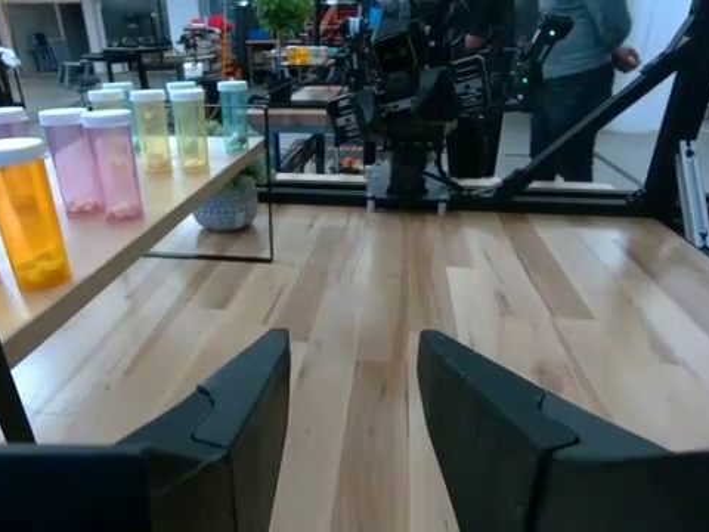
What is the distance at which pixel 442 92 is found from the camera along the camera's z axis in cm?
56.4

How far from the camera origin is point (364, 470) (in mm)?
298

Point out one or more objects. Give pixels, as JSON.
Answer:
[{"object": "person", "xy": [582, 59]}]

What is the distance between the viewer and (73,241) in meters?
0.24

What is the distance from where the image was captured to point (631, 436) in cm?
6.5

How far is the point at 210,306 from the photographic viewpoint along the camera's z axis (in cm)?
47.3

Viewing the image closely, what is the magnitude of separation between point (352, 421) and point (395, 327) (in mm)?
130

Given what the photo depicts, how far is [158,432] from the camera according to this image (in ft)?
0.19

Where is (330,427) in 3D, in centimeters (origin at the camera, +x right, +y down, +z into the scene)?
(-1.7, 11.2, 33.0)

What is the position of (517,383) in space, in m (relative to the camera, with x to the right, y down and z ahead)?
(0.027, 0.019, 0.080)

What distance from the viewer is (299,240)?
2.085 feet

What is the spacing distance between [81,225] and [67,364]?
17.8 cm

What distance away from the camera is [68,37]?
3841 millimetres

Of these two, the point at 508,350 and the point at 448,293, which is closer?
the point at 508,350

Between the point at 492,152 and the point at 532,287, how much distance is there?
28.7 centimetres

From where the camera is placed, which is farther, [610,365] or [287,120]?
[287,120]

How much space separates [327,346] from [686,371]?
291 millimetres

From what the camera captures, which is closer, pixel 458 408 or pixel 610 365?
pixel 458 408
